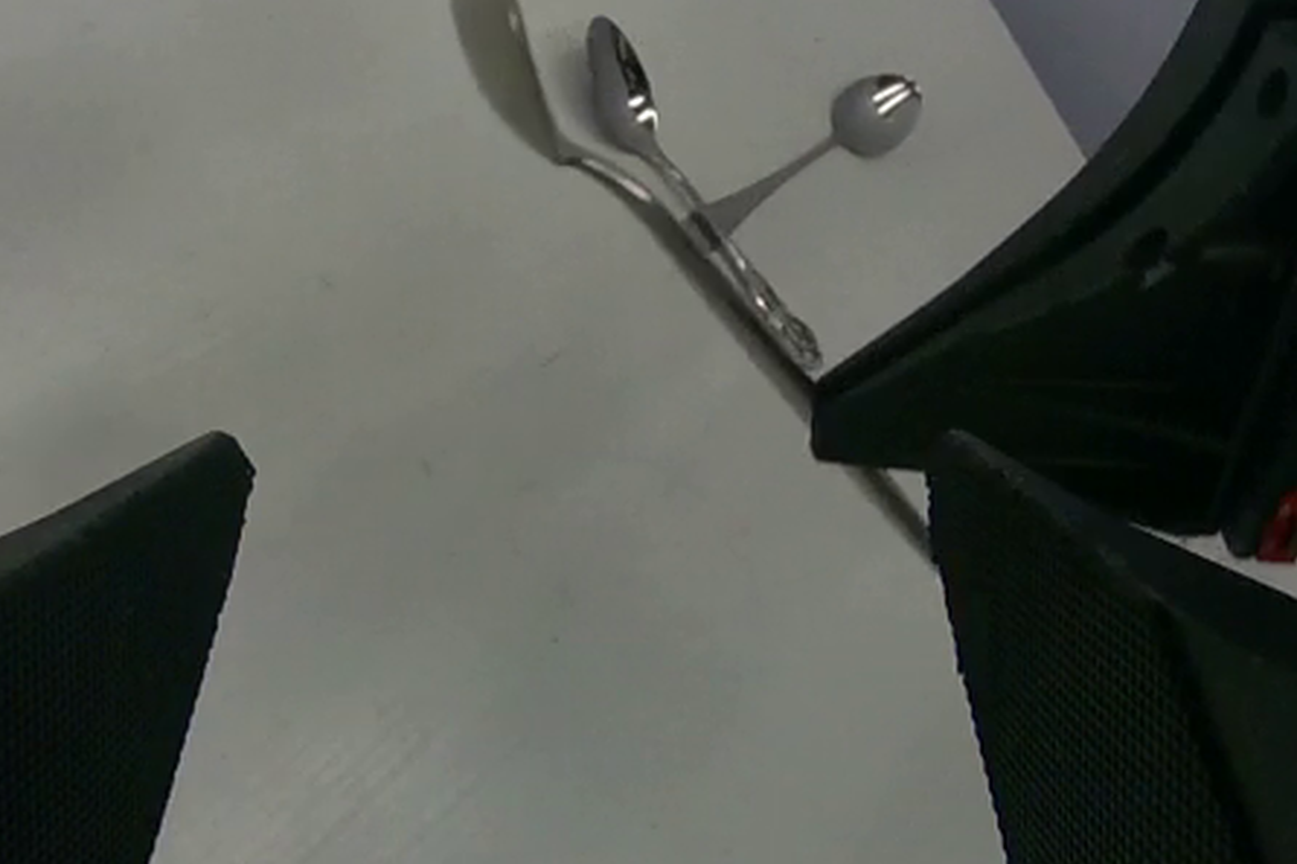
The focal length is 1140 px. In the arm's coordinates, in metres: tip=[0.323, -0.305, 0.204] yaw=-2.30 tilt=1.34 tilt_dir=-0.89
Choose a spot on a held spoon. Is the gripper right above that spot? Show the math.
Held spoon: at (495, 13)
Going straight down, the gripper lands at: (172, 685)
Gap right in the image ~ 0.071 m
Gap up in the image ~ 0.247 m
Image right, in the arm's axes = (cos(yaw), sin(yaw)) = (cos(-2.30), sin(-2.30)) = (-0.666, -0.746)
Image up, in the arm's axes = (-sin(yaw), cos(yaw)) = (0.746, -0.666)
Move = gap right * image right + gap up * image up = 0.071 * (-0.666, -0.746) + 0.247 * (0.746, -0.666) = (0.137, -0.217) m
Goal = tip + move = (0.323, -0.305) + (0.137, -0.217) = (0.460, -0.522) m
Length of the move = sqrt(0.137**2 + (-0.217)**2) = 0.257 m
Lined up (within 0.02 m)? 0.257 >= 0.02, so no
